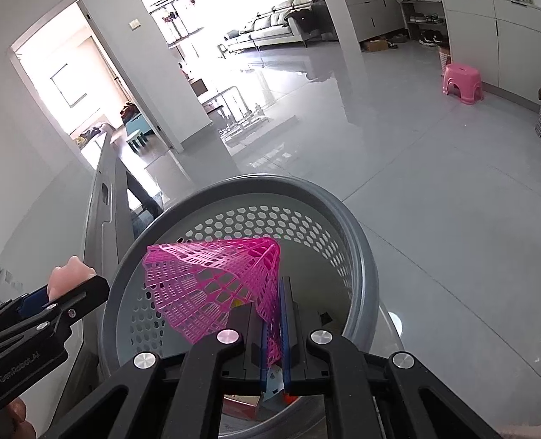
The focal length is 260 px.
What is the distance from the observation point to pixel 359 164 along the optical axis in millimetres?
1330

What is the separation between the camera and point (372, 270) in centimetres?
15.9

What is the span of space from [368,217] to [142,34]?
7.316 feet

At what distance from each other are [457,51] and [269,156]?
1.750 metres

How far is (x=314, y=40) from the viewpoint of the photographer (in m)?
3.707

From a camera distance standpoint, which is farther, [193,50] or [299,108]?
[193,50]

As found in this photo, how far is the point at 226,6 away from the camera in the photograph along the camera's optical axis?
4711mm

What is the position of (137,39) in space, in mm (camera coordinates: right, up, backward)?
(-1118, 1529, -1603)

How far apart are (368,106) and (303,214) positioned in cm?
181.7

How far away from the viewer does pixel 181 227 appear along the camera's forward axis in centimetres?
30.3

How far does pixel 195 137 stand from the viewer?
8.059 feet

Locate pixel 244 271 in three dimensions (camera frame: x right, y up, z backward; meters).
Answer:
(-0.011, -0.022, -0.110)

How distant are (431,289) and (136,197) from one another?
1.254 metres

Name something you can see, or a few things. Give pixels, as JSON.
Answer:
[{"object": "pink plastic mesh net", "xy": [211, 280]}]

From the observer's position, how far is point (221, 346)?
72 mm

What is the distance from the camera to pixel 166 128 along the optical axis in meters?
2.195

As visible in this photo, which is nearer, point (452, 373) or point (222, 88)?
point (452, 373)

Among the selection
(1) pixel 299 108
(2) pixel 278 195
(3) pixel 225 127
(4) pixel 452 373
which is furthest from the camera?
(3) pixel 225 127
